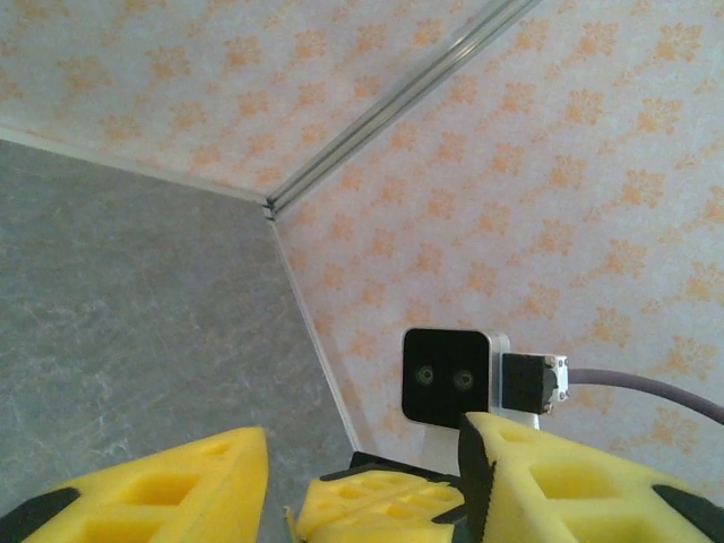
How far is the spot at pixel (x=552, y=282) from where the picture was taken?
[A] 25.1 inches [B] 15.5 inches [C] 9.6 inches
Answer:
[A]
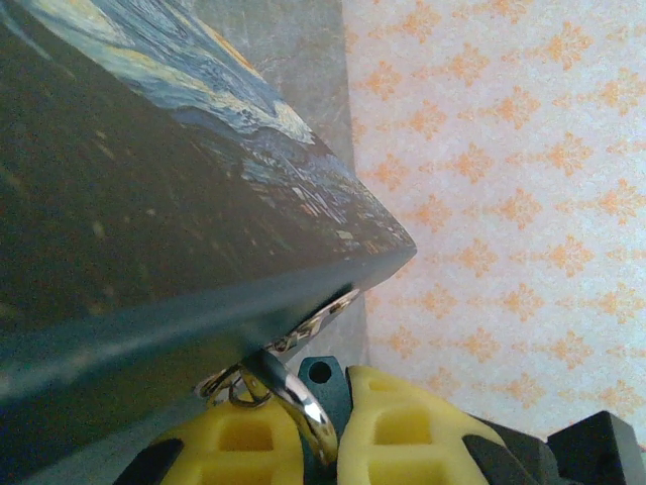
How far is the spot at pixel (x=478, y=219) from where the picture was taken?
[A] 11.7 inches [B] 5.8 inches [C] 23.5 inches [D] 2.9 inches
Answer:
[C]
